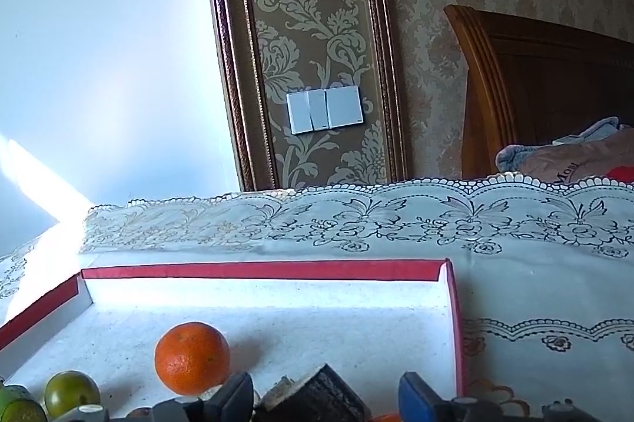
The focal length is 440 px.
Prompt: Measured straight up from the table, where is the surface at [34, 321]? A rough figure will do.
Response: Approx. 0.02 m

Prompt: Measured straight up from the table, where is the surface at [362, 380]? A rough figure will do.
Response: Approx. 0.00 m

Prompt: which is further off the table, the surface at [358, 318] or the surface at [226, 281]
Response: The surface at [226, 281]

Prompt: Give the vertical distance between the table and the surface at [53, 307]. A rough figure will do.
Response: Approx. 0.02 m

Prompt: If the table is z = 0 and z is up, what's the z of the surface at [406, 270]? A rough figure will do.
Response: Approx. 0.03 m

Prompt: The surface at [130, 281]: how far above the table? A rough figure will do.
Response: Approx. 0.02 m

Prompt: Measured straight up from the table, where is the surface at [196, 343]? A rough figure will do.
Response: Approx. 0.03 m

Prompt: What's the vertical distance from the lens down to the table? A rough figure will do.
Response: Approx. 0.15 m

